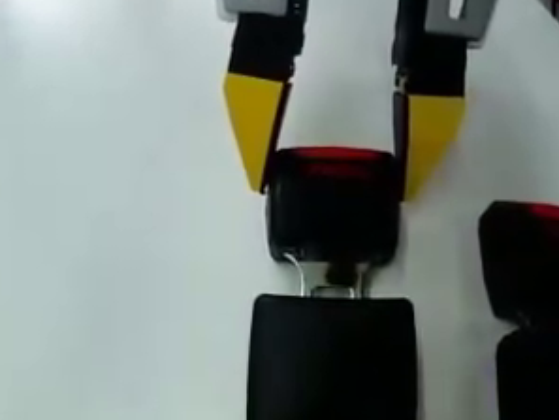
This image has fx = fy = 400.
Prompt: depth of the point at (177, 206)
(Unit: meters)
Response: 0.181 m

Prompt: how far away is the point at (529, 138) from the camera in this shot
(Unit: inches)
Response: 7.6 in

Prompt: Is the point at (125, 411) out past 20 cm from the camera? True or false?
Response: false

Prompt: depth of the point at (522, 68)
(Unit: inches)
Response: 9.2 in

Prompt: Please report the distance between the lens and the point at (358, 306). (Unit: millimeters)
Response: 116 mm

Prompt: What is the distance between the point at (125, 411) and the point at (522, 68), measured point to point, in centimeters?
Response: 30.9 cm

